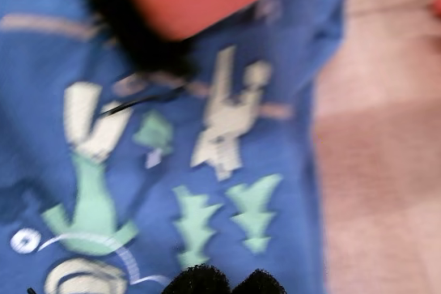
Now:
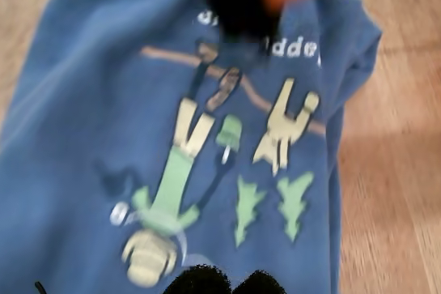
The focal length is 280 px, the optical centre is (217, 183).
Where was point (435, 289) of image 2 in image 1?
[436, 274]
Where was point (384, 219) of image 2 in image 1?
[373, 201]
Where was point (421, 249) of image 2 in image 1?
[417, 231]
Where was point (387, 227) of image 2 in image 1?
[376, 209]
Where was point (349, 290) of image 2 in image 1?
[338, 282]
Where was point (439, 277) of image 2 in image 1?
[439, 260]
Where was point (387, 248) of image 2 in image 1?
[378, 232]
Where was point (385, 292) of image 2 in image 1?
[379, 282]
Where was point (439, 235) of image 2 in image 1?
[436, 213]
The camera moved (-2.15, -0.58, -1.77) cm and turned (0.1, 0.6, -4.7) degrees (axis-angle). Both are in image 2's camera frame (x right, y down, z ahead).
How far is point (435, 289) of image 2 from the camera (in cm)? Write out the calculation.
Match in image 1: (436, 274)
Lens distortion: small
Without the rotation = (436, 274) rotated by (-0.1, -0.6, 4.7) degrees = (423, 291)
Shift in x = 423 - 435 = -12 px
Pixels from centre = 423 - 217 = 206 px
Depth = (focal length * move right - pixels from centre * move ahead) / shift = (280 * (-2.15) - 206 * (-1.77)) / (-12) = (-602 - (-364.62)) / (-12) = -237.38 / (-12) = 19.8 cm
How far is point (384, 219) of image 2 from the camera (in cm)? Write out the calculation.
Match in image 1: (373, 201)
Lens distortion: small
Without the rotation = (373, 201) rotated by (-0.1, -0.6, 4.7) degrees = (367, 214)
Shift in x = 367 - 384 = -17 px
Pixels from centre = 367 - 217 = 150 px
Depth = (focal length * move right - pixels from centre * move ahead) / shift = (280 * (-2.15) - 150 * (-1.77)) / (-17) = (-602 - (-265.5)) / (-17) = -336.5 / (-17) = 19.8 cm
